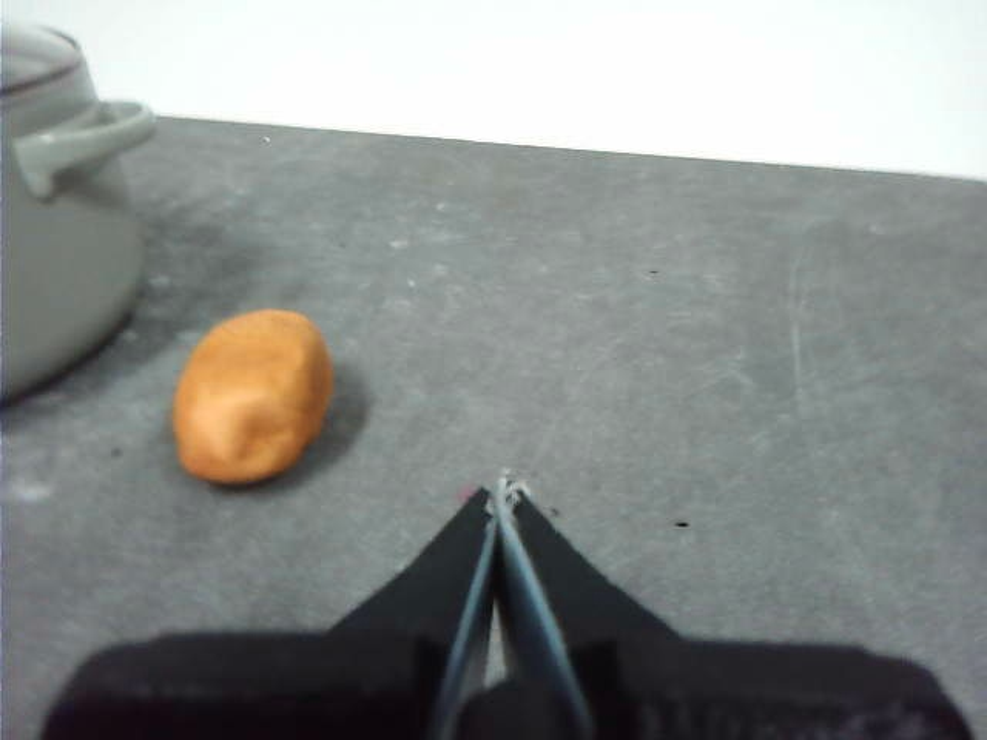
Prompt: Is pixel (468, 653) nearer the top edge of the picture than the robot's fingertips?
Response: No

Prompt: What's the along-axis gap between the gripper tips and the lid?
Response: 26.1 cm

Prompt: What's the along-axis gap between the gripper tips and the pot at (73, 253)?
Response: 20.3 cm

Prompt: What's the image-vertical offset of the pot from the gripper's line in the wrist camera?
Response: Up 0.5 cm

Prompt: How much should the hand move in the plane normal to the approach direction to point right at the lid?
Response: Left 22.8 cm, up 9.3 cm

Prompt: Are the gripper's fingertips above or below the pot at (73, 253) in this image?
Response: Below

